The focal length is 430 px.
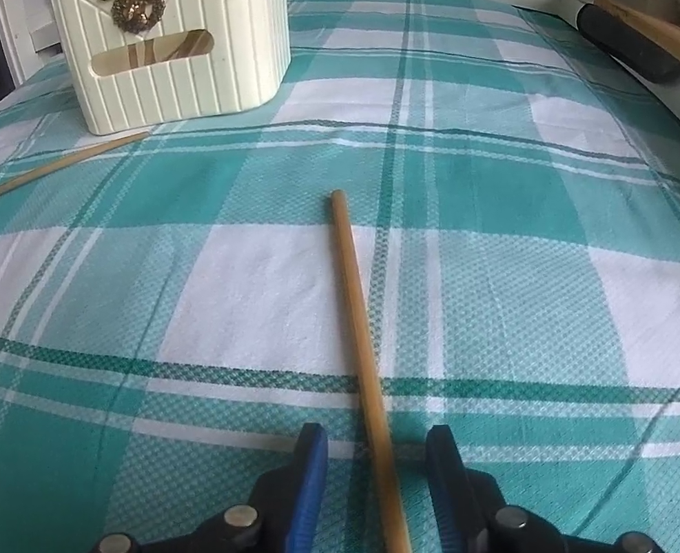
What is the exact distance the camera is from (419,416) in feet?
0.423

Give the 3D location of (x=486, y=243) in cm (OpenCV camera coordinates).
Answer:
(6.5, -1.6, 18.2)

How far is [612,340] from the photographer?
14.2 centimetres

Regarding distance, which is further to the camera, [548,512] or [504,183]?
[504,183]

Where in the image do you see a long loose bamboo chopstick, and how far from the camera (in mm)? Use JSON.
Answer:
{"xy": [364, 344], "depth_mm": 146}

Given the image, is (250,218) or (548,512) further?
(250,218)

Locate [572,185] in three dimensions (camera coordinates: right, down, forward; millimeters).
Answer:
(131, -56, 212)

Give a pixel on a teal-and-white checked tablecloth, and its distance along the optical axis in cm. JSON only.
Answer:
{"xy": [519, 288], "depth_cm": 16.2}

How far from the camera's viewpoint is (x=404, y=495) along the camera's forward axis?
11.2 cm

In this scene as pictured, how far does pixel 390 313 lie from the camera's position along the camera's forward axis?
0.157 meters

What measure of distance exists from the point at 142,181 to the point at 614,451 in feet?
0.878

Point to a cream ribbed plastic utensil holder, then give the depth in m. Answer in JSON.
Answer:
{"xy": [189, 47], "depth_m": 0.242}

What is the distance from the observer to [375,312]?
0.518 ft

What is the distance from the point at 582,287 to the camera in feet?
0.530

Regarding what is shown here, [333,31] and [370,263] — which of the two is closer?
[370,263]

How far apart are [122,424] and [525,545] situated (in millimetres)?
131

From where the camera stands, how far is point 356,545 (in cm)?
10.2

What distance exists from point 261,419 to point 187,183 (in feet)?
0.488

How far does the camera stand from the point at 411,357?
0.473 feet

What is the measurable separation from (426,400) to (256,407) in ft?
0.185
